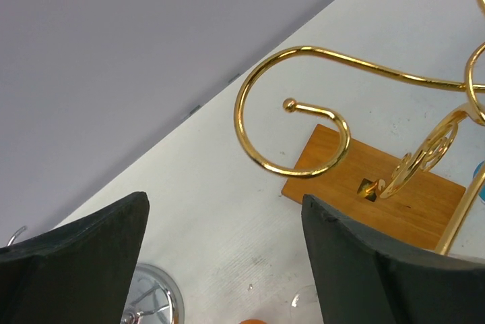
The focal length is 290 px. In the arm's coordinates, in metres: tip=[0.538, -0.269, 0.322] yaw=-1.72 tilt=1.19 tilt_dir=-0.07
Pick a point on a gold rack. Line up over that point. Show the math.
Gold rack: pixel (436, 146)
Spot straight below the gripper: (270, 235)
Gap right in the picture ≈ 0.141 m
Gap up in the picture ≈ 0.050 m
Picture right, in the arm's axes = (cos(yaw), sin(yaw)) = (cos(-1.72), sin(-1.72)) = (-0.149, -0.989)
Picture up, in the arm's axes = (-sin(yaw), cos(yaw)) = (0.989, -0.149)
Move = gap right * picture right + gap up * picture up = 0.141 * (-0.149, -0.989) + 0.050 * (0.989, -0.149) = (0.028, -0.147) m
Goal = tip + move = (0.538, -0.269) + (0.028, -0.147) = (0.566, -0.416) m
Distance to move = sqrt(0.028^2 + (-0.147)^2) = 0.150 m
Lined up already (within 0.02 m)? 0.150 >= 0.02, so no
